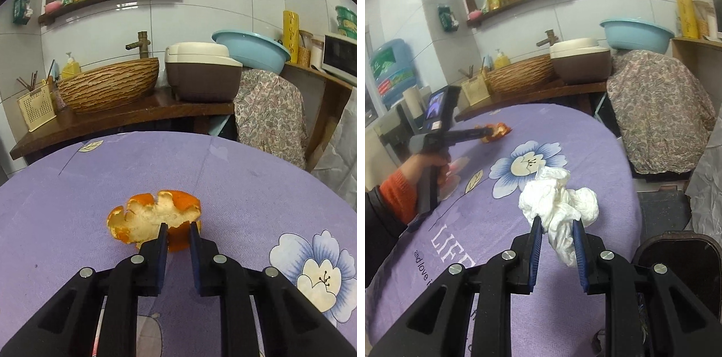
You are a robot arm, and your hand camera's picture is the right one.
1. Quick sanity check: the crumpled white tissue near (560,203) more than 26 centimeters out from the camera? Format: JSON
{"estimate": false}
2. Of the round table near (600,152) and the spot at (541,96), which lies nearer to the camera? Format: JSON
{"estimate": "round table near (600,152)"}
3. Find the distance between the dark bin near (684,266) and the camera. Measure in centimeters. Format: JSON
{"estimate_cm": 29.3}
